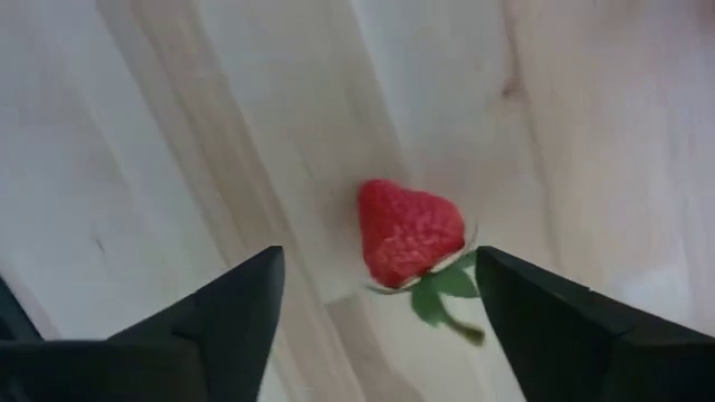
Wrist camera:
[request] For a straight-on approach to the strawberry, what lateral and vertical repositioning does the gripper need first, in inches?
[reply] right 0.2 in, up 0.5 in
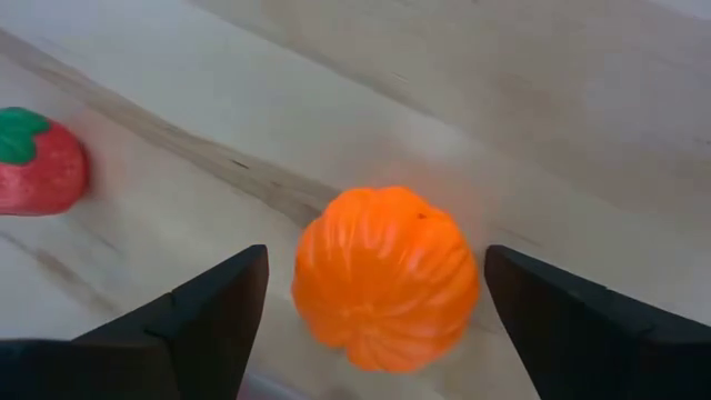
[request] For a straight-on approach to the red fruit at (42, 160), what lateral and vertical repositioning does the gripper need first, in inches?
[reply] left 5.2 in, up 0.8 in
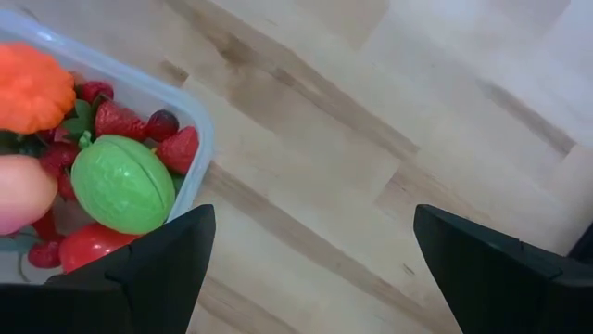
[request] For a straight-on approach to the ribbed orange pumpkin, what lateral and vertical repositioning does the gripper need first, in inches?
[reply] left 6.3 in, up 1.3 in
